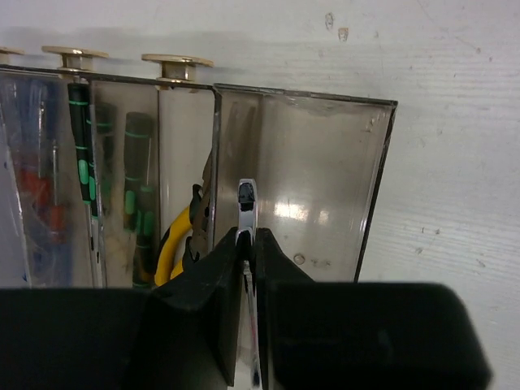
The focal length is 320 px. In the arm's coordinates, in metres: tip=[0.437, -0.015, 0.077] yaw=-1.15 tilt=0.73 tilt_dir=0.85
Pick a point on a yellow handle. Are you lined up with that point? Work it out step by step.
Yellow handle: pixel (181, 225)
Where the gripper would land if lowered straight down: (288, 202)
Error right in the image: about -0.076 m
Error up in the image: about -0.021 m
Image right, in the arm's axes = (cos(yaw), sin(yaw)) = (cos(-1.15), sin(-1.15)) = (0.408, -0.913)
Image up, in the arm's axes = (-sin(yaw), cos(yaw)) = (0.913, 0.408)
Move = error right * image right + error up * image up = -0.076 * (0.408, -0.913) + (-0.021) * (0.913, 0.408) = (-0.050, 0.061) m
New position = tip + move = (0.437, -0.015) + (-0.050, 0.061) = (0.387, 0.046) m
Distance to move = sqrt((-0.050)^2 + 0.061^2) = 0.079 m
Lined up (within 0.02 m)? 0.079 >= 0.02, so no
